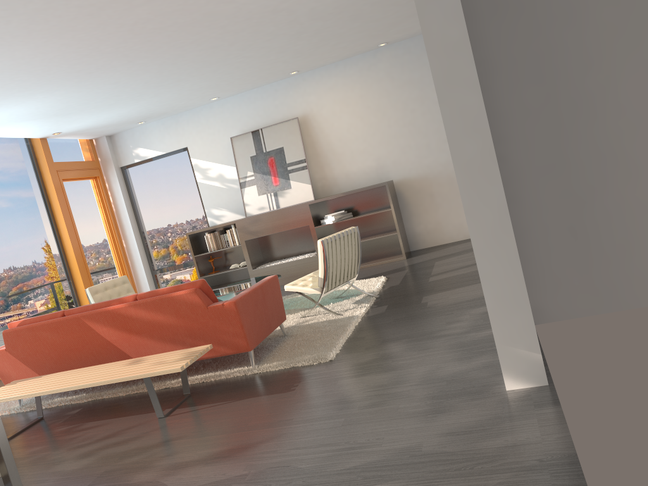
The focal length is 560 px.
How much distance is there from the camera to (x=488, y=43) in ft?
12.4

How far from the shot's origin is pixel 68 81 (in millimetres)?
6164

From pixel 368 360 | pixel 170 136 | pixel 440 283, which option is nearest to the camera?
pixel 368 360

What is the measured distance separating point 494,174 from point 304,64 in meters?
5.94

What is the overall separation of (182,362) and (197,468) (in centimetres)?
109

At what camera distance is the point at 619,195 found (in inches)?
147

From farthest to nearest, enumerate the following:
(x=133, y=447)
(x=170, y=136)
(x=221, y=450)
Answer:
(x=170, y=136) → (x=133, y=447) → (x=221, y=450)

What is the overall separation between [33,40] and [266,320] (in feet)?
10.2

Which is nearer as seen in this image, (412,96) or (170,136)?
(412,96)

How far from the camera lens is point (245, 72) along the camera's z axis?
786 centimetres

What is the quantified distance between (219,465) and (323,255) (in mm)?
2794

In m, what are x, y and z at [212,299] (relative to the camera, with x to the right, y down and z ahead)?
(-0.92, 0.51, 4.63)

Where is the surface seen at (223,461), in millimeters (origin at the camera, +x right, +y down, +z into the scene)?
(-554, 1234, 3099)

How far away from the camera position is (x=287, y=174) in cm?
891

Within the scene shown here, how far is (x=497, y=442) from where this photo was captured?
2.56 meters

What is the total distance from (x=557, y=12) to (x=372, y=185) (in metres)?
4.79

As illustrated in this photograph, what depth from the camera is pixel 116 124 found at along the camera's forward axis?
910 centimetres

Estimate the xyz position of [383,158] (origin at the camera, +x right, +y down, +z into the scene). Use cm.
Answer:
(93, -124, 876)

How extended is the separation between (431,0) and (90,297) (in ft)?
19.7

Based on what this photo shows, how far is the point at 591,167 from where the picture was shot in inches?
147

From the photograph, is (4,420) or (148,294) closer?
(148,294)

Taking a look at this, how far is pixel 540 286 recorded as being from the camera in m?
3.94

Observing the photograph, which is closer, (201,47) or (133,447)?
(133,447)
